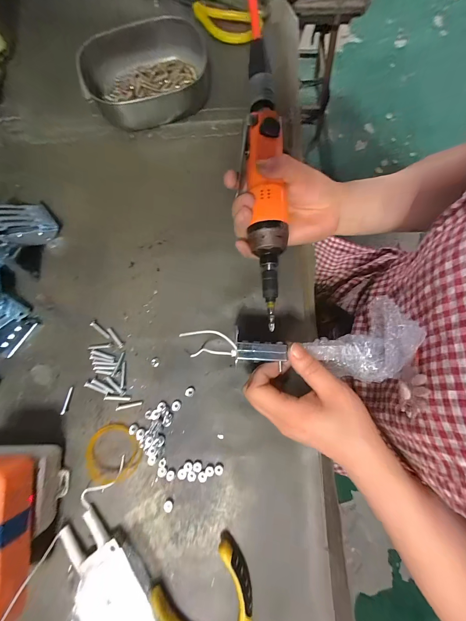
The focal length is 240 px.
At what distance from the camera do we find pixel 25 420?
10.37 inches

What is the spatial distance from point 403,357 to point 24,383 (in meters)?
0.383

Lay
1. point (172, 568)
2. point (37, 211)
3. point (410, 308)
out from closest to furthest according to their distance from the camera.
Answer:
point (410, 308)
point (172, 568)
point (37, 211)

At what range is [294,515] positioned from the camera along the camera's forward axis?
0.246 metres

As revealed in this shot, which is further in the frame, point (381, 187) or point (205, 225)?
point (205, 225)

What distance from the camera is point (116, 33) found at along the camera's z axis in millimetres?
310

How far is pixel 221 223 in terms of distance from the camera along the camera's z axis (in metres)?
0.313

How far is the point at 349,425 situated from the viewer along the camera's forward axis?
0.635 feet

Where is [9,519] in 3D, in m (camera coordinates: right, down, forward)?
(-0.182, 0.170, 0.199)

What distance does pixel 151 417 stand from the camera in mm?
263

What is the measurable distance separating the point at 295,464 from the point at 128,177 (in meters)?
0.403

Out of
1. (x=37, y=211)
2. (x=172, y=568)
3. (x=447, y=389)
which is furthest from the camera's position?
(x=37, y=211)

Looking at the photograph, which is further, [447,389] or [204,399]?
[204,399]

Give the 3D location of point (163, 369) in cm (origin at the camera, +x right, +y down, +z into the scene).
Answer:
(-7.8, 6.6, 27.4)

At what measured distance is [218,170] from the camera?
32.9cm

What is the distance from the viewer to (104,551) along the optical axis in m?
0.232

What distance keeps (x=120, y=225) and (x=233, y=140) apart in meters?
0.189

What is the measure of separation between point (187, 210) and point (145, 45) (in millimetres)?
231

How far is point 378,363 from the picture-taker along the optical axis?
23.2 centimetres

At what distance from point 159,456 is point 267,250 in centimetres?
23.7

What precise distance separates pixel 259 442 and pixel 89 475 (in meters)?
0.178

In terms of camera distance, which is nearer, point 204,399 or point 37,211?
point 204,399

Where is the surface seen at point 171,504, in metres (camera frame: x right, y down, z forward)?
(-0.063, 0.197, 0.249)
